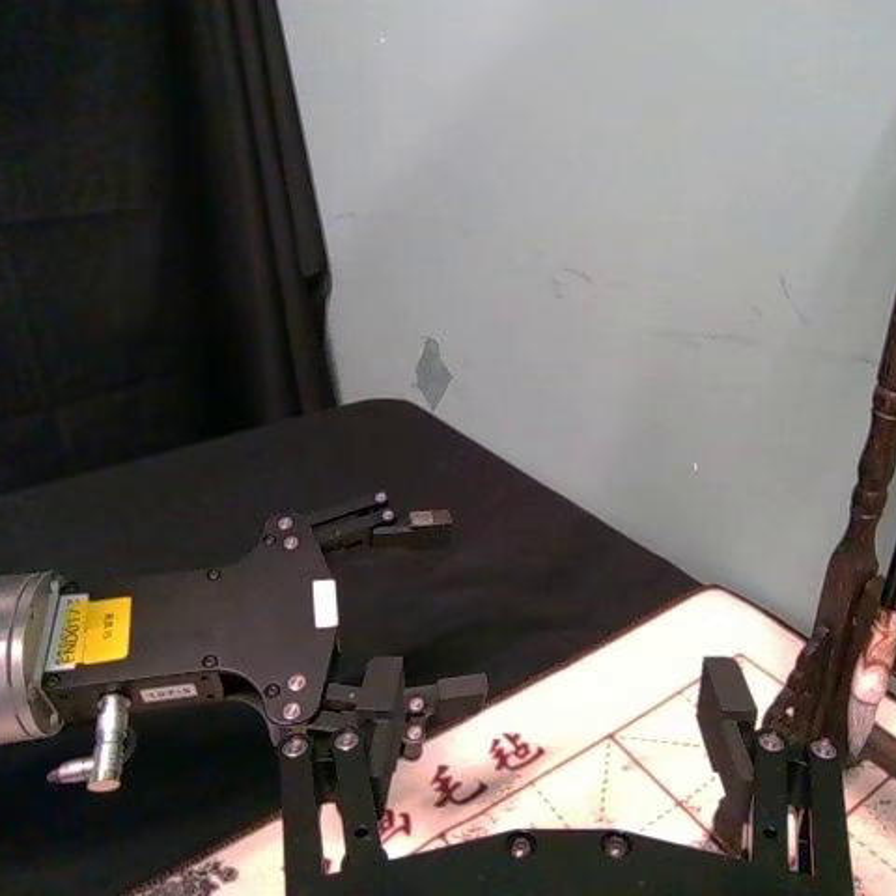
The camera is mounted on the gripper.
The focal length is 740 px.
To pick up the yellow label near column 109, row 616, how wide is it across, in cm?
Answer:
around 1.6 cm
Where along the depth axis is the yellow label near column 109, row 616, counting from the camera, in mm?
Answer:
around 262 mm
